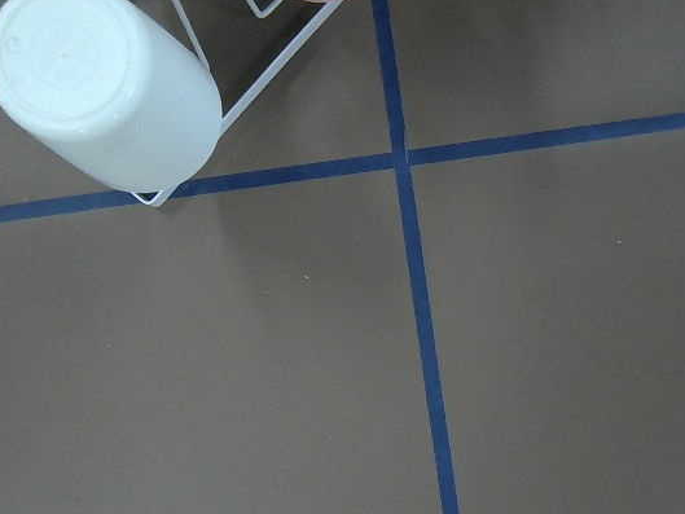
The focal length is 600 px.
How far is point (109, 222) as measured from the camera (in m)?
0.368

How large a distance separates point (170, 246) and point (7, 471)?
0.166 m

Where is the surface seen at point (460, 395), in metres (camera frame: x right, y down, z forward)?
(0.071, 0.084, 0.359)

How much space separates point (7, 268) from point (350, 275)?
8.09 inches

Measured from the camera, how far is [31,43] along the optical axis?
21.0cm

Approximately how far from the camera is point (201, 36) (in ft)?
1.218

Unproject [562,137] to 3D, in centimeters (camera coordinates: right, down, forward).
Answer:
(13.4, -7.2, 36.5)

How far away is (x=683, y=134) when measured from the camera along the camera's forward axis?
36.3cm

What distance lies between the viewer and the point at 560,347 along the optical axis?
1.178 ft

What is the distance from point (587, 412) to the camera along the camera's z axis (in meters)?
0.357

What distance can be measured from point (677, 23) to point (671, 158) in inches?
3.27

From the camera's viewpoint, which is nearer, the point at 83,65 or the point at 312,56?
the point at 83,65

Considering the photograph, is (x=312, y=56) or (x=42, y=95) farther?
(x=312, y=56)

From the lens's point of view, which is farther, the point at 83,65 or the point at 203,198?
the point at 203,198

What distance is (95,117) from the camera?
0.211 meters

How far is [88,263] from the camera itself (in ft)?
1.203

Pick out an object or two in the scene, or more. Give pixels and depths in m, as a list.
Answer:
- white cup (105, 83): 0.211 m

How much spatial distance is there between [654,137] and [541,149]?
0.228 ft
